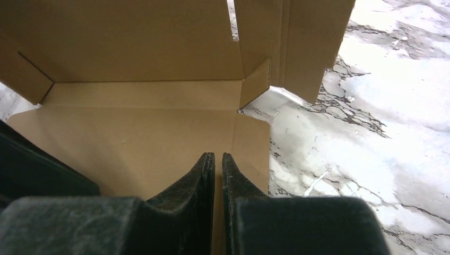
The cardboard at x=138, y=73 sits 8 in from the camera.
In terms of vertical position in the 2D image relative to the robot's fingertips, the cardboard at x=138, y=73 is further up.
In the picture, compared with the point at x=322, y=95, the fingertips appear lower.
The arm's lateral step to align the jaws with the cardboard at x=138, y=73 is 3 in to the left.
